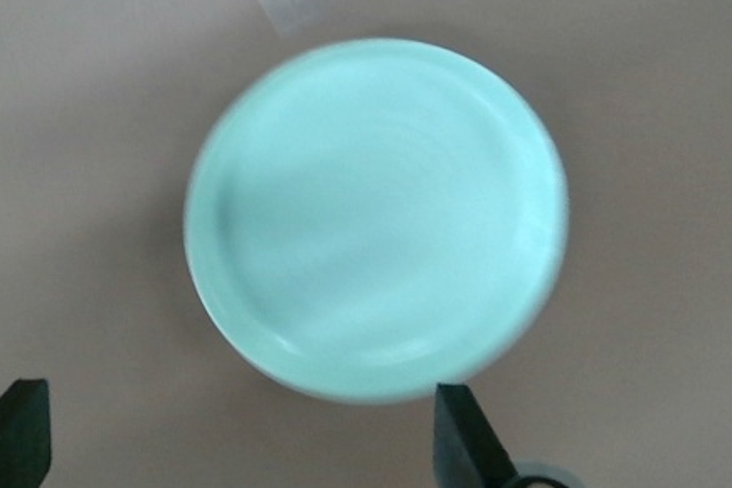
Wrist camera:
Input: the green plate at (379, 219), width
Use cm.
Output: about 18.5 cm
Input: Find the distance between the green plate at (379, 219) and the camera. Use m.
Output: about 0.315 m
